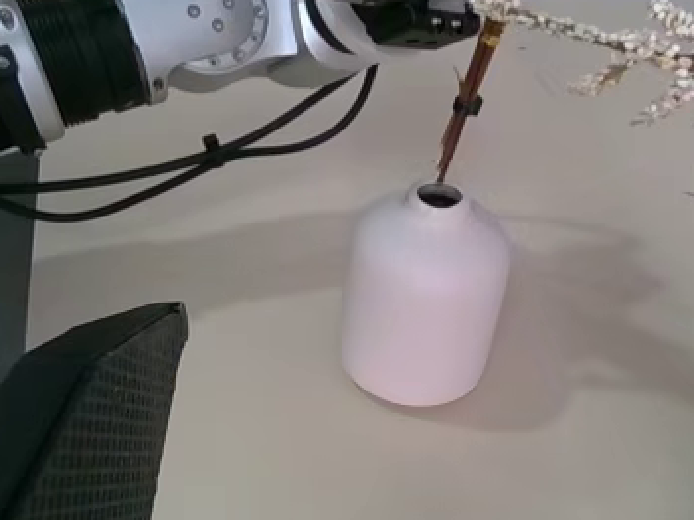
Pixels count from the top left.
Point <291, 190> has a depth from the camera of 46.5 cm.
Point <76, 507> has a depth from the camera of 6.9 cm.
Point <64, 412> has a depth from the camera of 6.9 cm.
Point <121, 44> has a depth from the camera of 32.6 cm.
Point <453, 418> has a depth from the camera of 35.1 cm.
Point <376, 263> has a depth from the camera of 32.4 cm.
